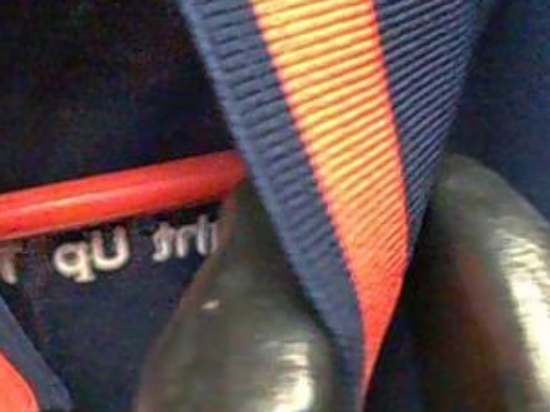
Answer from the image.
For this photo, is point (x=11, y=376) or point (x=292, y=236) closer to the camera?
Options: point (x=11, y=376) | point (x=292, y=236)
point (x=292, y=236)
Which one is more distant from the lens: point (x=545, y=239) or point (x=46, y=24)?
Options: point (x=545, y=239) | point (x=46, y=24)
point (x=46, y=24)
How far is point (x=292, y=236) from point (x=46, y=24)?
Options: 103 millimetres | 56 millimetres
56 millimetres
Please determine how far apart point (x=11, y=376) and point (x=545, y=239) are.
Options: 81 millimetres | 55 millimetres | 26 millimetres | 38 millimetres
81 millimetres
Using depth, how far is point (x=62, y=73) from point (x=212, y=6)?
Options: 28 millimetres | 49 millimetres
49 millimetres
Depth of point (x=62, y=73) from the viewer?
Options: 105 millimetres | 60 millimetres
105 millimetres
